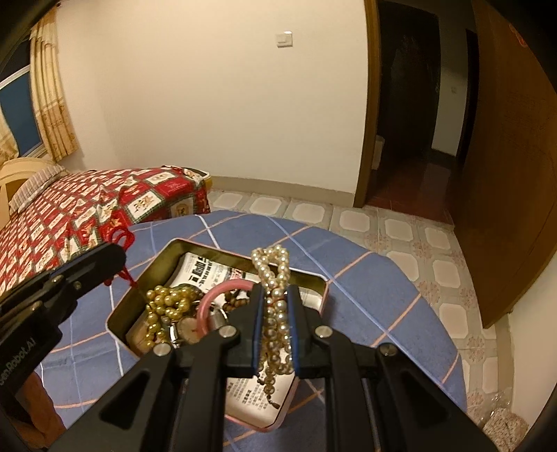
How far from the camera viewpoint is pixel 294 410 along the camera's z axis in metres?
0.140

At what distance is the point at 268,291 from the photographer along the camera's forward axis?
11.8 cm

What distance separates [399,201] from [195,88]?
1639 mm

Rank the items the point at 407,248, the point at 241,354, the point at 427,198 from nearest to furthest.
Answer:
the point at 241,354 → the point at 407,248 → the point at 427,198

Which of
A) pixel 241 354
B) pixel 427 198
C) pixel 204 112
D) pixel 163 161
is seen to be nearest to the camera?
pixel 241 354

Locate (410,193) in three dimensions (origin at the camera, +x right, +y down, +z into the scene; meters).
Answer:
(1.127, -0.358, 1.450)

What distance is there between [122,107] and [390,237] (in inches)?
91.69

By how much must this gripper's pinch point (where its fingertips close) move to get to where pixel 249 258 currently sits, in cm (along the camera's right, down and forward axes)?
(-2.5, -1.5, 9.0)

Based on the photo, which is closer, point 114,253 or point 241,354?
point 241,354

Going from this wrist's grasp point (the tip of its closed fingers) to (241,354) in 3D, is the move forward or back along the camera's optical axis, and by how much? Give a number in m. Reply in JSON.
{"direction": "back", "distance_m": 0.061}

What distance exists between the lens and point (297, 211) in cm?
136.4

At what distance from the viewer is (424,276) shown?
87.8cm

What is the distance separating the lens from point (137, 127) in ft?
4.574

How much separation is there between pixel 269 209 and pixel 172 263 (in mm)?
1173

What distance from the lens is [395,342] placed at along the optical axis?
167 millimetres

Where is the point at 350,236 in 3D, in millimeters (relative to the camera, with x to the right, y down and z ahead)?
(443, -2, 1151)

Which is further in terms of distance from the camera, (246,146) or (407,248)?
(246,146)

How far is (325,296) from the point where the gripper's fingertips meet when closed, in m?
0.069

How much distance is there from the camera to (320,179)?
1.304m

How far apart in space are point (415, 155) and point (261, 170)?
206.3 centimetres

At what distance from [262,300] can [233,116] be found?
1.348 metres

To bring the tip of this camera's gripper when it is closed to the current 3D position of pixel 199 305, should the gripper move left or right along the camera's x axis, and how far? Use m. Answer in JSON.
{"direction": "left", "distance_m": 0.070}

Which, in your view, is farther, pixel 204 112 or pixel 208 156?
pixel 208 156

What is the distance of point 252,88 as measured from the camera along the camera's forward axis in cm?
100.9

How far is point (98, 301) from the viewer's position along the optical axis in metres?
0.225

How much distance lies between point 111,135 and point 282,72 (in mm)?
1807

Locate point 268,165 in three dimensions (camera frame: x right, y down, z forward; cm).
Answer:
(-2.3, -47.2, 134.9)
